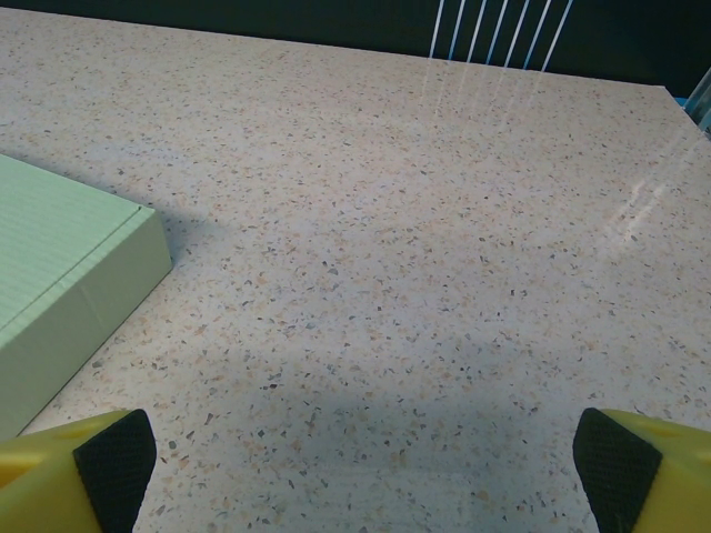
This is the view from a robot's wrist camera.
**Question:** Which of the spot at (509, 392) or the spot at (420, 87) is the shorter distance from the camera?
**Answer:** The spot at (509, 392).

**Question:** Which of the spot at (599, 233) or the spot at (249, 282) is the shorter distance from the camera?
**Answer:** The spot at (249, 282).

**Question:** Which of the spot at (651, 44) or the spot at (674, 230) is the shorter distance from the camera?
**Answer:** The spot at (674, 230).

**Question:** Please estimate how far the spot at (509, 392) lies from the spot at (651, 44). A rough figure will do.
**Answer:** 390 mm.

